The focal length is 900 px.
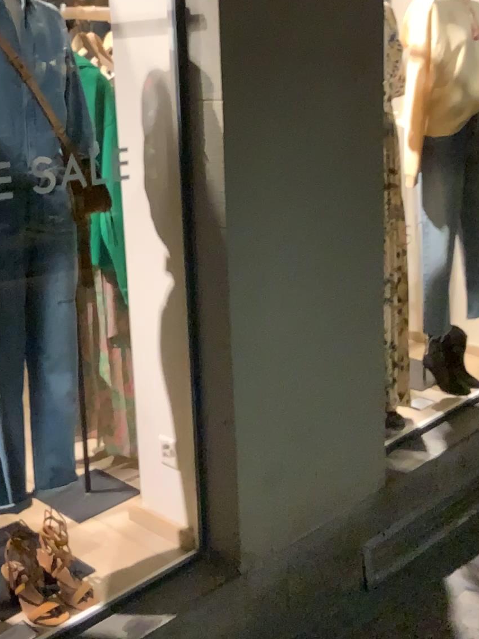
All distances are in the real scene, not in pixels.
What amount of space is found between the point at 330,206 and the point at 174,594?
44.7 inches

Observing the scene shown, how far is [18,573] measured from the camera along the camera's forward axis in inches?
94.9

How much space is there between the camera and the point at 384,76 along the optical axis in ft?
10.7

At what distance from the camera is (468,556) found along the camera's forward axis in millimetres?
3313

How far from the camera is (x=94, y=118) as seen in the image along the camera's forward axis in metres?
2.33

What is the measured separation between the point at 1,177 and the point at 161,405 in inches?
34.2

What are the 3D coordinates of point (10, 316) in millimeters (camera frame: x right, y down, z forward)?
(-561, -7, 2195)

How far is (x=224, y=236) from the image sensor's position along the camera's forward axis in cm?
229

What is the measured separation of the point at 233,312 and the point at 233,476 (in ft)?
1.52

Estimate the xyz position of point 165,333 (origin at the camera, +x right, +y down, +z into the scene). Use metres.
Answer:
(-0.21, 0.04, 2.53)

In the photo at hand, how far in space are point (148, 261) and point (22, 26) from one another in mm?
735

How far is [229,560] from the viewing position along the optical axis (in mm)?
2557

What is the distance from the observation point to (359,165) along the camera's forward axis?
263 cm

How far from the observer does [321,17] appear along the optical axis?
238 centimetres

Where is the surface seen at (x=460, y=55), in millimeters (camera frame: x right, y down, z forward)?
(831, -990, 3341)

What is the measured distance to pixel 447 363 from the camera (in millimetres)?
3788
